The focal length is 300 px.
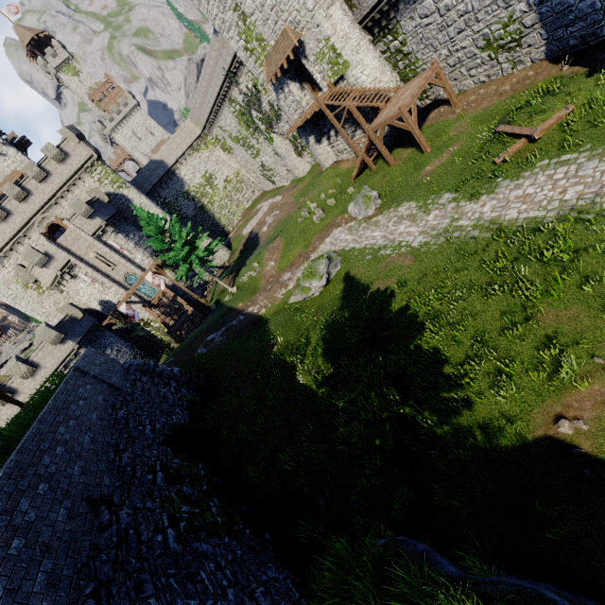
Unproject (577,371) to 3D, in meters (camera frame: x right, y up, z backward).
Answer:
(6.39, -1.62, -7.04)

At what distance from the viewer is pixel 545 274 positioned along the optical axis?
899cm

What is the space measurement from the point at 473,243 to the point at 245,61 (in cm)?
2697

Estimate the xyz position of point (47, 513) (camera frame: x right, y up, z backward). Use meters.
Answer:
(-5.14, -4.26, -6.11)

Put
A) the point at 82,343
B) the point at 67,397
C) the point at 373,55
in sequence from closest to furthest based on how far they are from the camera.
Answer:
the point at 67,397 → the point at 373,55 → the point at 82,343

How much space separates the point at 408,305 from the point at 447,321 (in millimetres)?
2030

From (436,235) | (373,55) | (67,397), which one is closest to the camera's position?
(67,397)

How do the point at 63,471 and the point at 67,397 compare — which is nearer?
the point at 63,471

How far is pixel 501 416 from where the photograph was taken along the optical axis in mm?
7594

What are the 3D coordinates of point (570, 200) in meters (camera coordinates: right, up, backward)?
(8.78, 3.33, -9.91)

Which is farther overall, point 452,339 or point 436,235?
point 436,235

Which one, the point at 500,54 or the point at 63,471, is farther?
the point at 500,54

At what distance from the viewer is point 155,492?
8375 mm

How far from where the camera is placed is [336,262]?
1894 centimetres

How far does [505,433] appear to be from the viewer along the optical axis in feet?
24.0

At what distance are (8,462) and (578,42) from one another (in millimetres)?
25406

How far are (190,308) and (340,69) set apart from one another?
2373 cm

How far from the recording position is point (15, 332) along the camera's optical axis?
61906 mm

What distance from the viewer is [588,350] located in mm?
7141

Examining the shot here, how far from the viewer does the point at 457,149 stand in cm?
1695

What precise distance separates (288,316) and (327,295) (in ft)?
9.03

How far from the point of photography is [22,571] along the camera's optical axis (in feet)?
16.2

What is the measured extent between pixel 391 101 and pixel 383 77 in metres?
2.80
